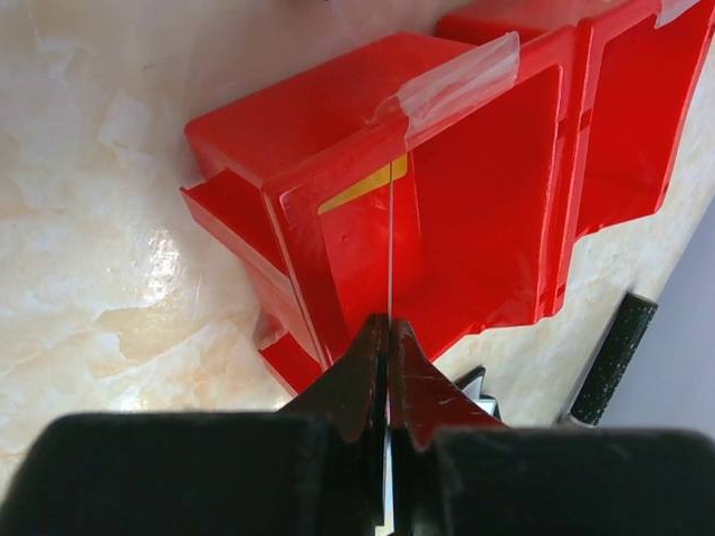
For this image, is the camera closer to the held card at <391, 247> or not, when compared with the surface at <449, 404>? No.
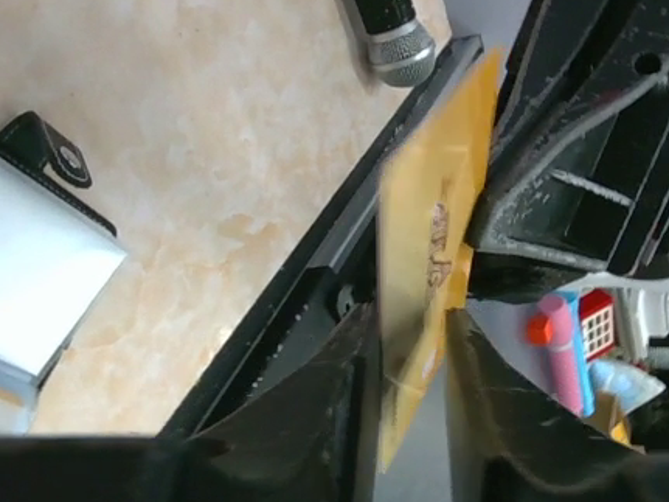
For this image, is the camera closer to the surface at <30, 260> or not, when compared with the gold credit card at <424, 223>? No.
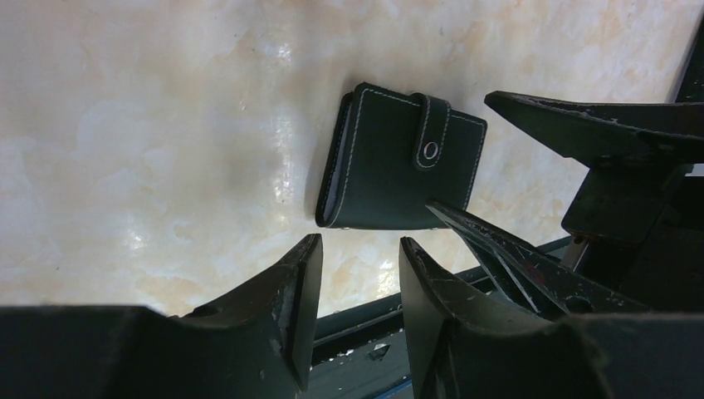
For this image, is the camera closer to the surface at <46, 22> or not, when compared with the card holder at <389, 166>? Yes.
